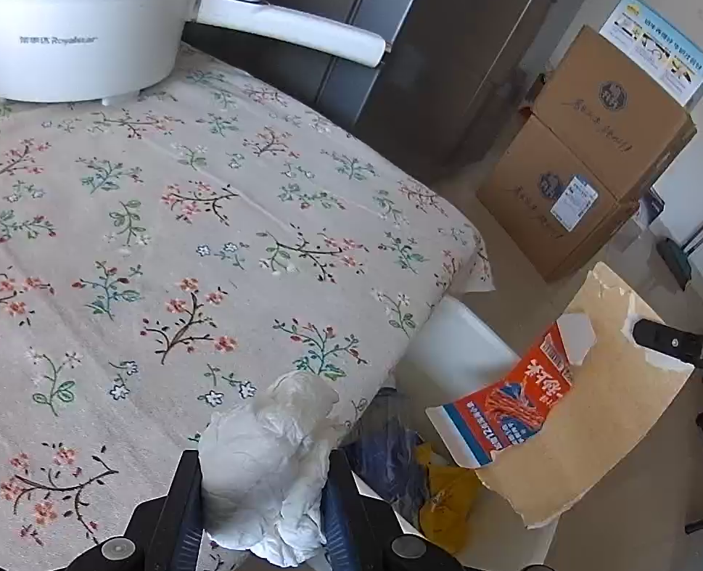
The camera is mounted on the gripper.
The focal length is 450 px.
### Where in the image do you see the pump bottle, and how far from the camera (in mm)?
No pump bottle in view.

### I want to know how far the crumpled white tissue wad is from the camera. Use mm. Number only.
103

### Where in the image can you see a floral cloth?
(25, 268)

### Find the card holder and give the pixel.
Not in view.

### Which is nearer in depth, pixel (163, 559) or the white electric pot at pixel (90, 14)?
pixel (163, 559)

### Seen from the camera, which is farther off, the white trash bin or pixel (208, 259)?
white trash bin

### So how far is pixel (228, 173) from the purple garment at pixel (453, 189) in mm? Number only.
Not in this picture.

